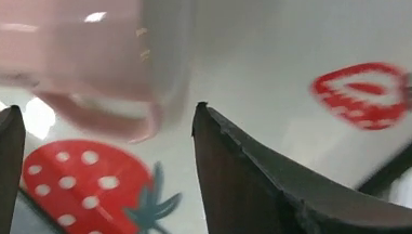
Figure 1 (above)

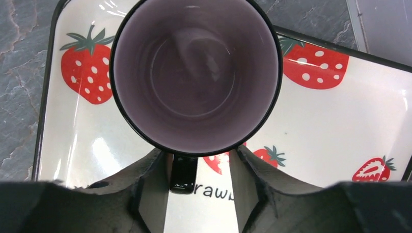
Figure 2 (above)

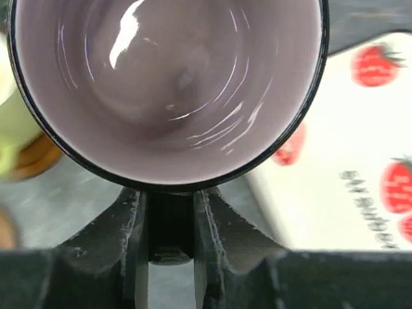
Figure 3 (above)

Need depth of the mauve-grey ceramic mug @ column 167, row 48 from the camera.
Roughly 134 millimeters.
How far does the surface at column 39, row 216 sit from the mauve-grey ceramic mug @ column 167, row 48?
I get 311 millimeters.
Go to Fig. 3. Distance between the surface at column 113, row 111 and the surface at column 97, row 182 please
282 millimeters or so.
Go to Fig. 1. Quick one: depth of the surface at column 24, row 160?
Looks like 249 millimeters.
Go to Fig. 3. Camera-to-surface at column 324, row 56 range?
Estimated at 115 millimeters.
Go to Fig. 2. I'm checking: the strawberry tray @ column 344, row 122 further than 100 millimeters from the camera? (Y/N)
Y
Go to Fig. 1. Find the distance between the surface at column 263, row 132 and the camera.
Looks like 236 millimeters.
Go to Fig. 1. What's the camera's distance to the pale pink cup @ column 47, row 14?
Somewhere near 149 millimeters.
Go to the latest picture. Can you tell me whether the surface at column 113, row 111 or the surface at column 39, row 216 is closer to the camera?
The surface at column 113, row 111, it seems.
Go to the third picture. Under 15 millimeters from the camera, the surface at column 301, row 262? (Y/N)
N
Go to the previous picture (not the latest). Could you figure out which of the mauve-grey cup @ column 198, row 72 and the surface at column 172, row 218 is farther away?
The surface at column 172, row 218 lies farther out.
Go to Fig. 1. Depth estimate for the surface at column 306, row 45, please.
I'd say 222 millimeters.
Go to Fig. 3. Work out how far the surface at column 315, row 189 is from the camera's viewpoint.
I'd estimate 413 millimeters.
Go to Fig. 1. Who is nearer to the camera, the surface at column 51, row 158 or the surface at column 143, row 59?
It looks like the surface at column 143, row 59 is nearer.
